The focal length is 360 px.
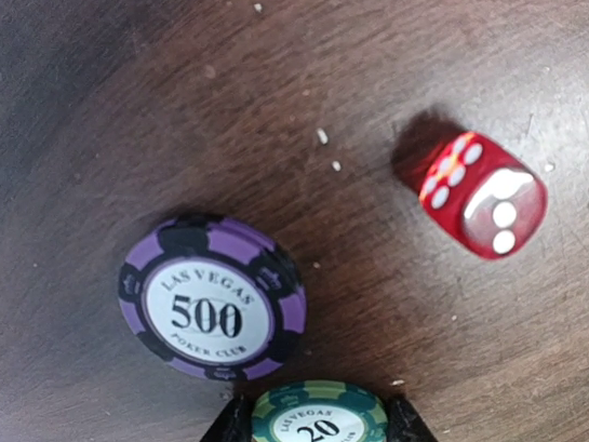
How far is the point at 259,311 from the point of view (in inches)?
2.74

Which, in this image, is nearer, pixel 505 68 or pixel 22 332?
pixel 505 68

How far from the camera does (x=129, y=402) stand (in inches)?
3.91

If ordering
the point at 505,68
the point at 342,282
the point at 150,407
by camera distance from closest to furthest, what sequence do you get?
the point at 505,68
the point at 342,282
the point at 150,407

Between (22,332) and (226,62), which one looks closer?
(226,62)

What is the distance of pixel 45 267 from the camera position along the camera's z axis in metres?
0.079

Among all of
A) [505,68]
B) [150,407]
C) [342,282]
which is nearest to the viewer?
[505,68]

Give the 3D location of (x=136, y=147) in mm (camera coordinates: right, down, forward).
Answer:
(-30, -14, 64)

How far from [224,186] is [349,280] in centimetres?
3.1

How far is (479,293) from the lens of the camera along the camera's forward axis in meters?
0.072

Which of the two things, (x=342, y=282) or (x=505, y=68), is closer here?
(x=505, y=68)

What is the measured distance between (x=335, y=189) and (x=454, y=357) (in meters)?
0.053

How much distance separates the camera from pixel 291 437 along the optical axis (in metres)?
0.088

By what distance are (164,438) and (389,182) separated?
113 millimetres

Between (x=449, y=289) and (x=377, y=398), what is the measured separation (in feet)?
0.121

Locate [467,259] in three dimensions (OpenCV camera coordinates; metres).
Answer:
(0.035, 0.008, 0.069)

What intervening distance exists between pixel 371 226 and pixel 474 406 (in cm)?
7.0

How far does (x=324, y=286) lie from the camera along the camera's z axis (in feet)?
0.242

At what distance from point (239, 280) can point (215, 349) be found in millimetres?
20

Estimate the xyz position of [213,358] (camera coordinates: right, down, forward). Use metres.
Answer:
(-0.018, 0.031, 0.076)

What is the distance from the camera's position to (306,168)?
0.064m

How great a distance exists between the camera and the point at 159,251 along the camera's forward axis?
6.7 centimetres

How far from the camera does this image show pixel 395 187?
0.209ft
